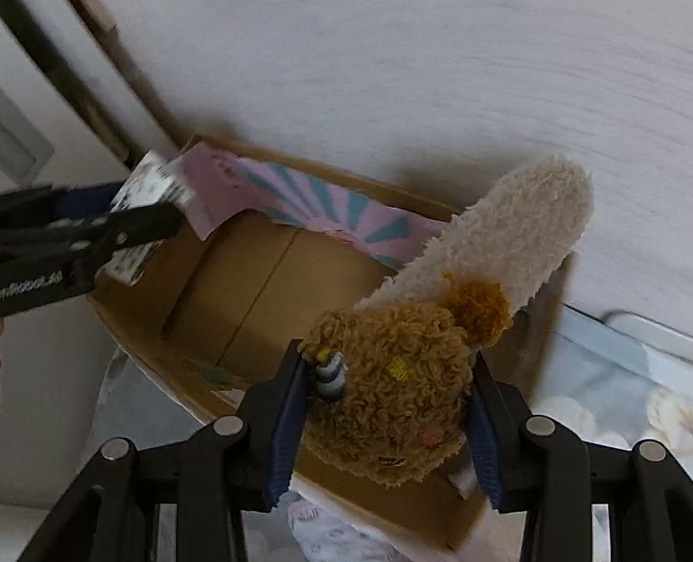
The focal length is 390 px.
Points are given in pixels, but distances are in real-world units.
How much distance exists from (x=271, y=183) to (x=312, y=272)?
0.07m

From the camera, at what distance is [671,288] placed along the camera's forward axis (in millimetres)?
146

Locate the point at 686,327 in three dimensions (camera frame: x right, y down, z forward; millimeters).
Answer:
(193, 33, 161)

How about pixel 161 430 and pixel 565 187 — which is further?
pixel 161 430

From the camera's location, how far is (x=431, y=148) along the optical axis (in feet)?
0.55

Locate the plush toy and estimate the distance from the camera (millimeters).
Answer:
[400,397], 95 millimeters

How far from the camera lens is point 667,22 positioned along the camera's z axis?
0.193 ft

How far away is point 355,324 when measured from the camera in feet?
0.34

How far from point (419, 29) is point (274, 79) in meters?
0.09

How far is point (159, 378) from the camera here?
21.1 cm

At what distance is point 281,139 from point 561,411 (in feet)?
0.82

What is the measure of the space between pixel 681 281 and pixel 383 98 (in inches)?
6.58

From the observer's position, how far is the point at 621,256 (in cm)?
15.2

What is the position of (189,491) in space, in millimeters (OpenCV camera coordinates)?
(-29, 39, 61)

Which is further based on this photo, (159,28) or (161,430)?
(161,430)

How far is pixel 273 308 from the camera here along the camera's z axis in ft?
0.95

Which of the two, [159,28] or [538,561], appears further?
[159,28]

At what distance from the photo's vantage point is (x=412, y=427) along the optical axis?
0.310 feet
